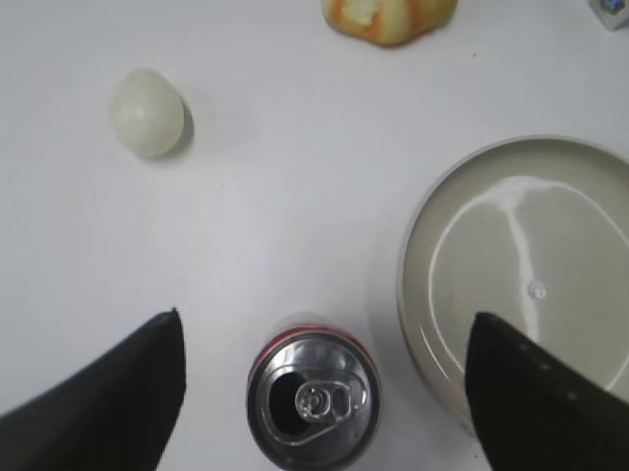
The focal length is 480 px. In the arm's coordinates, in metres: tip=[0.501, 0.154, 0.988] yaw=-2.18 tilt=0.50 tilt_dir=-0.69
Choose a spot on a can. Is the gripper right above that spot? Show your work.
Can: at (313, 385)
Spot straight below the gripper: (311, 321)
Gap right in the picture: about 0.001 m
Gap up in the picture: about -0.024 m
Picture right, in the arm's axes = (cos(yaw), sin(yaw)) = (cos(-2.18), sin(-2.18)) = (-0.572, -0.820)
Picture up, in the arm's axes = (-sin(yaw), cos(yaw)) = (0.820, -0.572)
Move = gap right * picture right + gap up * picture up = 0.001 * (-0.572, -0.820) + (-0.024) * (0.820, -0.572) = (-0.020, 0.013) m
Target = tip + move = (0.501, 0.154) + (-0.020, 0.013) = (0.481, 0.167) m
Distance to move = sqrt((-0.020)^2 + 0.013^2) = 0.024 m
Lined up (within 0.02 m)? 0.024 >= 0.02, so no
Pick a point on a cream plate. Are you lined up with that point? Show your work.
Cream plate: at (518, 237)
Spot straight below the gripper: (311, 321)
Gap right in the picture: about 0.150 m
Gap up in the picture: about 0.049 m
Picture right, in the arm's axes = (cos(yaw), sin(yaw)) = (cos(-2.18), sin(-2.18)) = (-0.572, -0.820)
Picture up, in the arm's axes = (-sin(yaw), cos(yaw)) = (0.820, -0.572)
Move = gap right * picture right + gap up * picture up = 0.150 * (-0.572, -0.820) + 0.049 * (0.820, -0.572) = (-0.046, -0.151) m
Target = tip + move = (0.501, 0.154) + (-0.046, -0.151) = (0.455, 0.003) m
Distance to move = sqrt((-0.046)^2 + (-0.151)^2) = 0.158 m
Lined up (within 0.02 m)? 0.158 >= 0.02, so no
